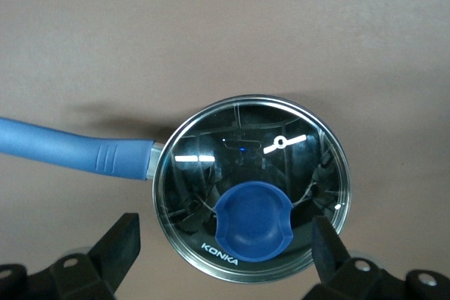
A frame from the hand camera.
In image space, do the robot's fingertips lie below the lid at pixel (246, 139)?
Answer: Yes.
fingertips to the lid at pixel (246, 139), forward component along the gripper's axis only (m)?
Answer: It's 0.100m.
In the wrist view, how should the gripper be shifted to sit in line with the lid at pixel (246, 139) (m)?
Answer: Move 0.012m right and 0.038m up.
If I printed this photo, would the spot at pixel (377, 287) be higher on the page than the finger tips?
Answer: No.
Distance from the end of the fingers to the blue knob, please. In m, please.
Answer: It measures 0.048m.
